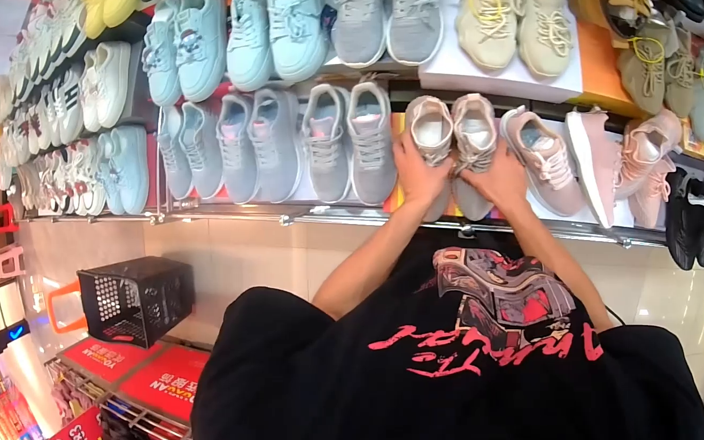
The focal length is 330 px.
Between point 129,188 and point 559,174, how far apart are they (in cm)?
101.8

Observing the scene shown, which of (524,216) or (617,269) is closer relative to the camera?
(524,216)

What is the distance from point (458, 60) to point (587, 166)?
31.0 cm

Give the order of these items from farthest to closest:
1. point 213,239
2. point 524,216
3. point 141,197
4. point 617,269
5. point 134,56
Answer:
point 213,239 → point 617,269 → point 141,197 → point 134,56 → point 524,216

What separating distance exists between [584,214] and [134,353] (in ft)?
7.250

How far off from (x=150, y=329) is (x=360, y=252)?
4.689 ft

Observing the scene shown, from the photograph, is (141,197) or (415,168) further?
(141,197)

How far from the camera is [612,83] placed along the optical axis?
0.428 metres

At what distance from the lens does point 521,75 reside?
1.539 feet

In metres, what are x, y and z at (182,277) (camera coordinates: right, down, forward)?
(-0.934, 0.289, 1.610)

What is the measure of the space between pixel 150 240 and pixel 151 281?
1.588 ft

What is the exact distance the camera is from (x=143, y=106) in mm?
734

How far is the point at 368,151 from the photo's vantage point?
590 millimetres

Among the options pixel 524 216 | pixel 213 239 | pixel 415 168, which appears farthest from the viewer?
pixel 213 239

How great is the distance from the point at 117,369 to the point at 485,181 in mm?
1947

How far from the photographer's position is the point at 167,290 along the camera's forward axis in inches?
58.59

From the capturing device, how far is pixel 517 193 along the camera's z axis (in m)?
0.476

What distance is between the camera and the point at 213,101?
2.144 ft

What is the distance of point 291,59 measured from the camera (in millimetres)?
513

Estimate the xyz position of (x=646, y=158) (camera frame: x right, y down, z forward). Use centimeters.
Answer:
(51.9, -12.8, 40.6)

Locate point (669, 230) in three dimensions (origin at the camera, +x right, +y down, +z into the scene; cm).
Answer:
(72.7, 0.2, 49.4)

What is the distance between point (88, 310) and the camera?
1.278 metres

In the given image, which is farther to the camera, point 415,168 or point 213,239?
point 213,239
